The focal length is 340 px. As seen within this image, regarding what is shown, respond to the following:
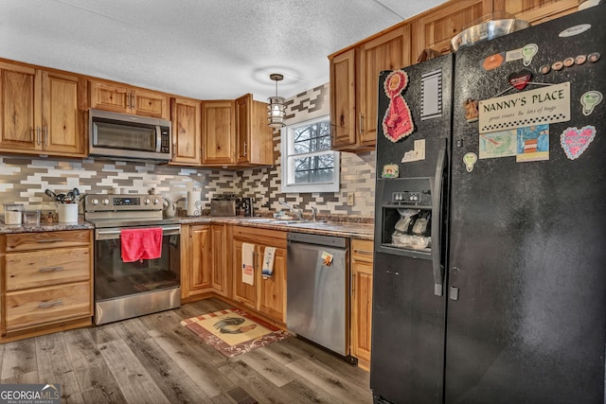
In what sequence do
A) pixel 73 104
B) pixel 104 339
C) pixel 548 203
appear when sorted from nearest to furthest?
pixel 548 203 → pixel 104 339 → pixel 73 104

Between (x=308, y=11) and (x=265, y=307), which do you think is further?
(x=265, y=307)

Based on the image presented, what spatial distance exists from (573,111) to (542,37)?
318 millimetres

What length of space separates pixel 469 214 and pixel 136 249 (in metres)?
2.86

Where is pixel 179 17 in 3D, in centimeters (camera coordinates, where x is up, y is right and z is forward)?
(124, -83, 226)

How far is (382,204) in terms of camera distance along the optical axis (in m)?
1.82

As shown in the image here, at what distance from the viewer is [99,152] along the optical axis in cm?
329

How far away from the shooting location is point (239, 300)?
3305 mm

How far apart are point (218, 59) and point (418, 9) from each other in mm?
1658

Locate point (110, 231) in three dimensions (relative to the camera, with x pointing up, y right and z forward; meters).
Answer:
(-0.26, -1.73, 3.02)

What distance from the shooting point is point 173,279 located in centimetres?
343

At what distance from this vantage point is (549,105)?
4.09 ft

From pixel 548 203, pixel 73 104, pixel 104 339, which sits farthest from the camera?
pixel 73 104

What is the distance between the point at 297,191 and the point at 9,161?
109 inches

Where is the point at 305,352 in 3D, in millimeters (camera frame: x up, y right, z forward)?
(-1104, 17, 2465)

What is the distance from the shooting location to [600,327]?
1.15 meters

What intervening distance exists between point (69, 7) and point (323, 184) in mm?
2367

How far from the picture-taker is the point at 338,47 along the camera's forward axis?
2719mm

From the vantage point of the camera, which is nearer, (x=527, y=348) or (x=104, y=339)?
(x=527, y=348)

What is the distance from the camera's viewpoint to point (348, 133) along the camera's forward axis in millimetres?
2672

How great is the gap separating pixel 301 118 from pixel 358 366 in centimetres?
252

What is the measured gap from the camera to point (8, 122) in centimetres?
292

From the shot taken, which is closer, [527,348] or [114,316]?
[527,348]
